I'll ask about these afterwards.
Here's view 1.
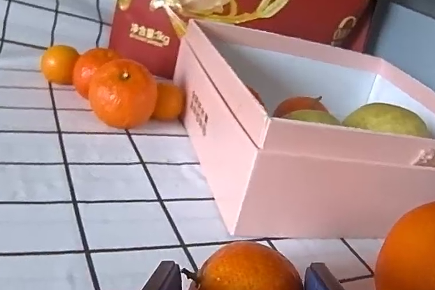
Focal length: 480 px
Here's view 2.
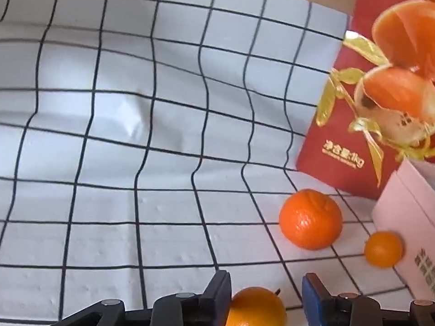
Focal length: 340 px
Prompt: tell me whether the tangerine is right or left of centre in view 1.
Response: left

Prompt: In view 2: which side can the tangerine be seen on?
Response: right

